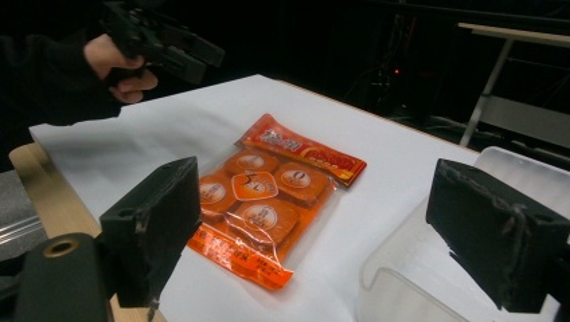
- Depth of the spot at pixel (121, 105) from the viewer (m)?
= 0.367
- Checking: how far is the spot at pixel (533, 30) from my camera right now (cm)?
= 91.7
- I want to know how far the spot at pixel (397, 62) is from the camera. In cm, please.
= 208.1
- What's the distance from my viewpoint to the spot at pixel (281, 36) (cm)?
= 166.4
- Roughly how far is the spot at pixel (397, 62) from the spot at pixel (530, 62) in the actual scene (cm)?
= 75.9
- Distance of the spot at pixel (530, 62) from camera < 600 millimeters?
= no
